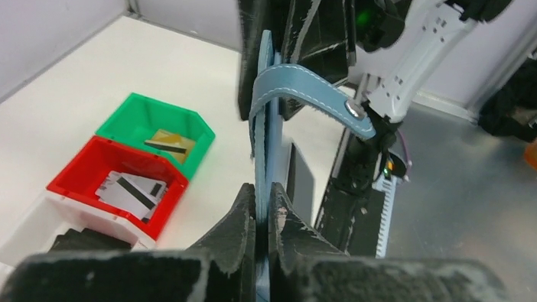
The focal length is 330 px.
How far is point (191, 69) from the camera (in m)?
0.837
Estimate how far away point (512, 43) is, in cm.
72.5
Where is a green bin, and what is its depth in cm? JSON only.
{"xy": [144, 115], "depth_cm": 67.2}
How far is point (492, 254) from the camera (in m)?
0.603
